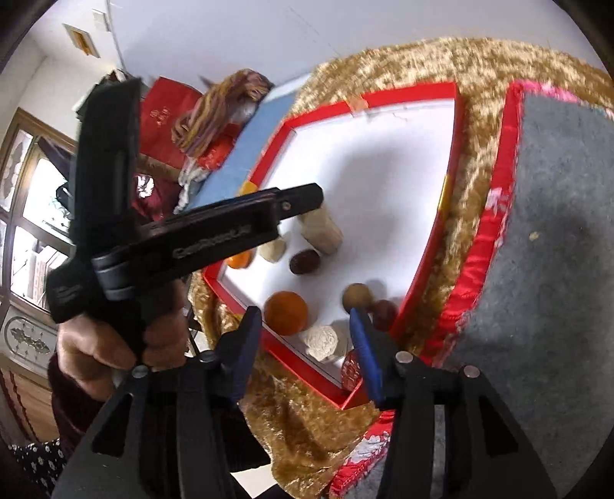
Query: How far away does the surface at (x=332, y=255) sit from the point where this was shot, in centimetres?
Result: 19.2 cm
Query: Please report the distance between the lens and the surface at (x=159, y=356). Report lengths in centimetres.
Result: 11.3 cm
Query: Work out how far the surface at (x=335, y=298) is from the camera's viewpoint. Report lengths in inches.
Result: 6.8 in
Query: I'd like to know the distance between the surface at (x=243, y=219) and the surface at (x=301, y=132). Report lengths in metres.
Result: 0.281 m
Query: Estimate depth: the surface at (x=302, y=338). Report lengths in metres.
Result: 0.177 m
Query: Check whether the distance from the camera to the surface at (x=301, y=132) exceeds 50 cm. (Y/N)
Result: N
